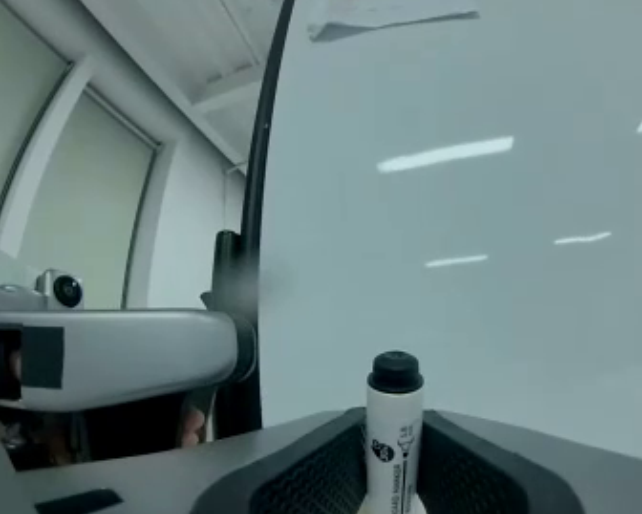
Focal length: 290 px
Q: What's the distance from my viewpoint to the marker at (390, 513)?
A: 8.3cm
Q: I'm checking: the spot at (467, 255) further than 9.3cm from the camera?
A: yes
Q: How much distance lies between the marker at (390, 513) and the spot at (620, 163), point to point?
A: 26.0cm
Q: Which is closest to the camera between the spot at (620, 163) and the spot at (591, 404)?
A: the spot at (591, 404)
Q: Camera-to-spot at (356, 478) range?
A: 8.6cm
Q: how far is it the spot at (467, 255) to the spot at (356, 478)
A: 14.2cm
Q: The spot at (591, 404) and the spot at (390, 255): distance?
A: 16.0cm
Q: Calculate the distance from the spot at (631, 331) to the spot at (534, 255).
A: 8.1cm
